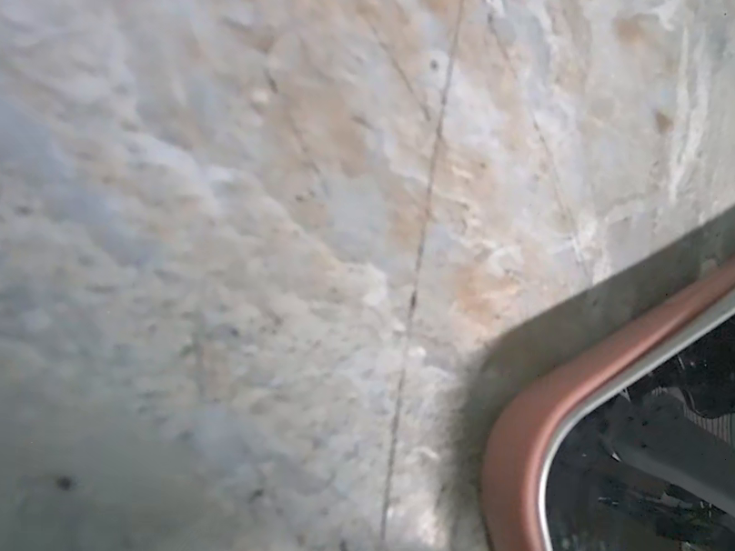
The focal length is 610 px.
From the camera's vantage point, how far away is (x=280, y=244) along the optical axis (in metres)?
0.080

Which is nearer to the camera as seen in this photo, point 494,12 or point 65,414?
point 65,414

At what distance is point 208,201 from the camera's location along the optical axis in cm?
7.7

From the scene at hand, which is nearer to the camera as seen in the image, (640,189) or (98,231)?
(98,231)

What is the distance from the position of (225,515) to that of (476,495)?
1.42 inches

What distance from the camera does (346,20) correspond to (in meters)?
0.084

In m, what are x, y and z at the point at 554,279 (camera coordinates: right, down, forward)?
(0.031, 0.001, 0.100)

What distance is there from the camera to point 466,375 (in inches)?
3.62

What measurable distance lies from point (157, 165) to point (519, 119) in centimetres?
5.1

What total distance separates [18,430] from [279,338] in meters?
0.025

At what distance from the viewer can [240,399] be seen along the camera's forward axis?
0.256ft

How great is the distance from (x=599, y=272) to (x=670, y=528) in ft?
0.144

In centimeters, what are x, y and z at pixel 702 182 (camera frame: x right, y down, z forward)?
(7.1, -2.0, 12.0)

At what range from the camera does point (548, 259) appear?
0.326 feet

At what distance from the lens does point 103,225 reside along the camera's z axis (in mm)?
73

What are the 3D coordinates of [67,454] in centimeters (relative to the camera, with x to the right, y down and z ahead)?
(-2.8, 1.7, 7.1)

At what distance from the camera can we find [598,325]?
0.345 ft

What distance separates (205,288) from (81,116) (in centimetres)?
1.9

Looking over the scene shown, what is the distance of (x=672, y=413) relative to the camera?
0.297 feet

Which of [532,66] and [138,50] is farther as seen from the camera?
[532,66]
